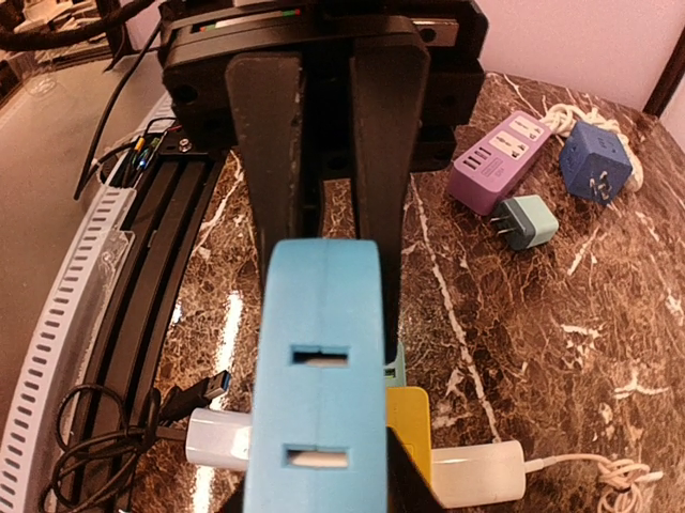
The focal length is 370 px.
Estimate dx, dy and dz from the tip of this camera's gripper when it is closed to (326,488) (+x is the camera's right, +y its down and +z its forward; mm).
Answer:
(-1, -25, -57)

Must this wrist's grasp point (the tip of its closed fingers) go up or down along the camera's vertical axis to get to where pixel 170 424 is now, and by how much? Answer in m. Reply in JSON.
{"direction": "down", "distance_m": 0.035}

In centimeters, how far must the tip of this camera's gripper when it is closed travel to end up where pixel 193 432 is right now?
7.8

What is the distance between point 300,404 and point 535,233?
0.28 m

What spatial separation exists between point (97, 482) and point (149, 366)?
0.09 meters

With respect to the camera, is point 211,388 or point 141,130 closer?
point 211,388

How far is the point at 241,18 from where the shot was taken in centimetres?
8.7

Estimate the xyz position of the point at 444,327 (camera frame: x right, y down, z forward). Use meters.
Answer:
(0.080, 0.050, 0.249)

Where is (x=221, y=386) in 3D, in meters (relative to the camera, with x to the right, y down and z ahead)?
(-0.050, 0.058, 0.153)

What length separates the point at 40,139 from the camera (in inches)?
14.96

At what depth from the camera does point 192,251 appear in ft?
0.93

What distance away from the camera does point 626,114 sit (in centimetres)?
45.4

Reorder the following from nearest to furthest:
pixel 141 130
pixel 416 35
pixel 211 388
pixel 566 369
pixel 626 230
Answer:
pixel 416 35 < pixel 211 388 < pixel 566 369 < pixel 626 230 < pixel 141 130

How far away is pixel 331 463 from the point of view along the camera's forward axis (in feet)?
0.13

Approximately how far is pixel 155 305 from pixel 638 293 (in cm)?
42.5

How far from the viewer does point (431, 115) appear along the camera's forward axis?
11.8 centimetres

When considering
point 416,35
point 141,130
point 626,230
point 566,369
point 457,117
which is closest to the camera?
point 416,35

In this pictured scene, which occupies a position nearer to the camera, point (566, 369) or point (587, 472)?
point (587, 472)

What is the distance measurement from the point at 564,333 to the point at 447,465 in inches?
7.06

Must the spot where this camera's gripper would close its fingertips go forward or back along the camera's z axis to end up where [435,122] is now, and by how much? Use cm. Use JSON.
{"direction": "forward", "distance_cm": 2.7}

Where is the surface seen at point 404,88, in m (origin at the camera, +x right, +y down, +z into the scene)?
(0.017, -0.040, 0.078)

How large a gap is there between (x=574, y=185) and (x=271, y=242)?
367 mm

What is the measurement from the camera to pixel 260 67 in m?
0.08

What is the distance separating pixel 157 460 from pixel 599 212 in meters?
0.45

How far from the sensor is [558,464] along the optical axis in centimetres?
18.9

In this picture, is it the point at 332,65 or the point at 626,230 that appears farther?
the point at 626,230

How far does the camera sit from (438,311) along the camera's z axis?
256mm
